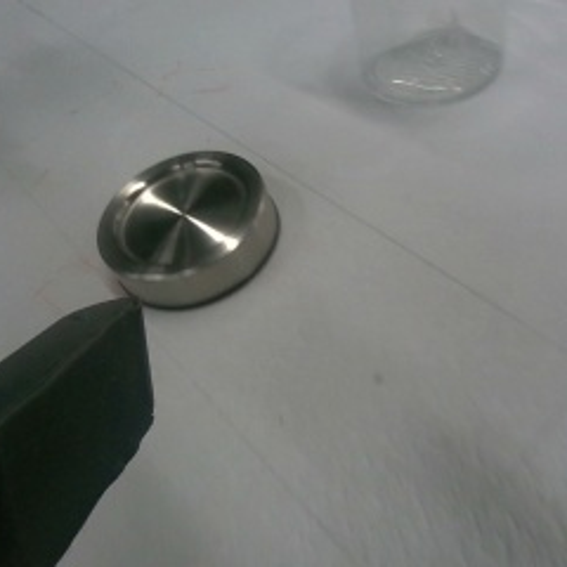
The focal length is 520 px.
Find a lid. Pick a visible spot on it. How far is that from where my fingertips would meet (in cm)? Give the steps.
Where the fingertips would meet: pixel (396, 313), depth ≈ 11.2 cm
Lid: pixel (187, 230), depth ≈ 20.5 cm
Forward = object depth − fingertip depth = 20.5 − 11.2 = 9.3 cm
Right of the fingertips ≈ -7.6 cm
Down from the fingertips ≈ -2.8 cm
Total distance = √(forward² + right² + down²) = √(9.3² + (-7.6)² + (-2.8)²) = 12.3 cm
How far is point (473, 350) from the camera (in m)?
0.17
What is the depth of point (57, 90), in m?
0.32
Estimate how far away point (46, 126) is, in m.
0.30
